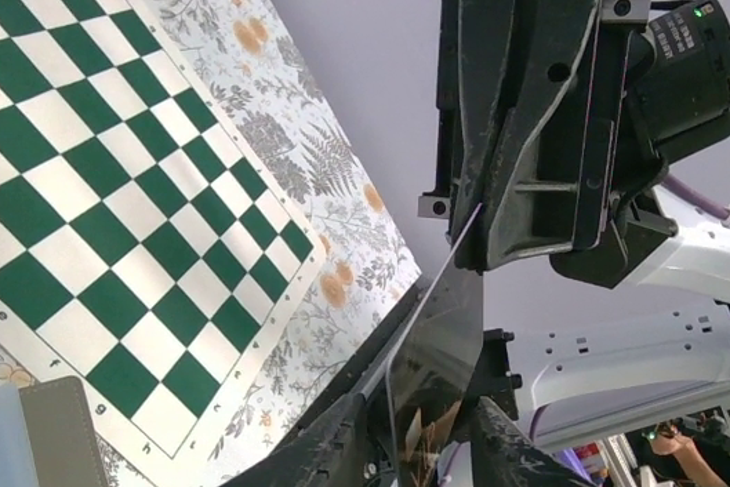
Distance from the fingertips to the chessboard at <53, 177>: 351 mm.
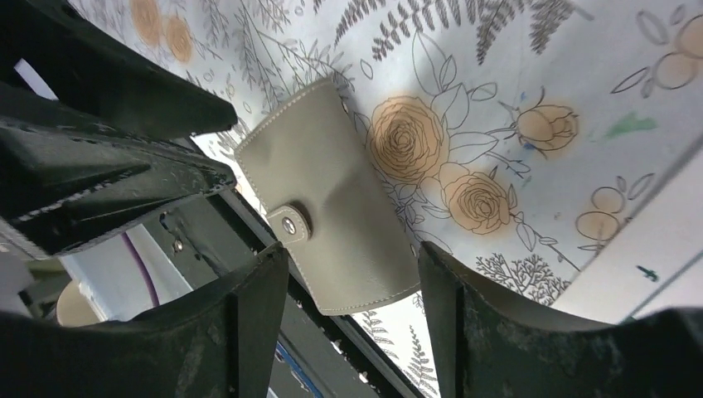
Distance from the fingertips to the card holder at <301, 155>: 49 mm.
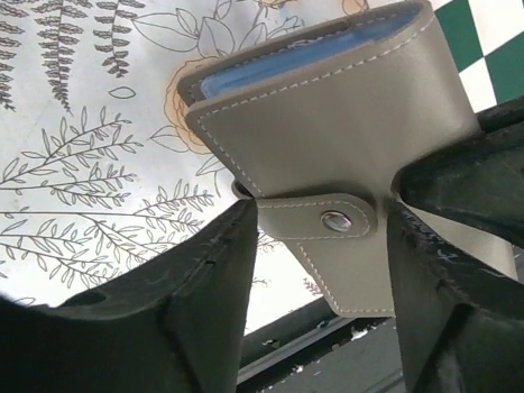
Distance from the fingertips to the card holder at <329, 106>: 39 mm.
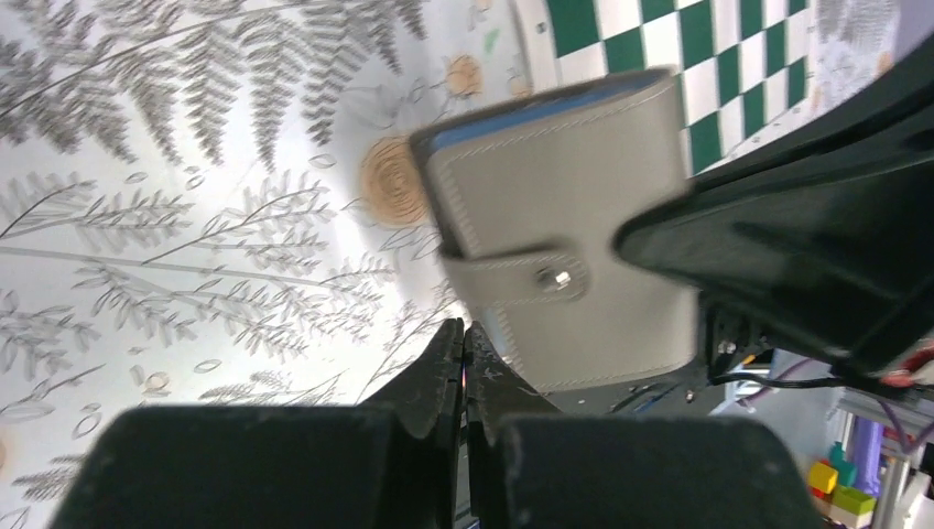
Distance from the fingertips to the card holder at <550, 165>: 56 mm.
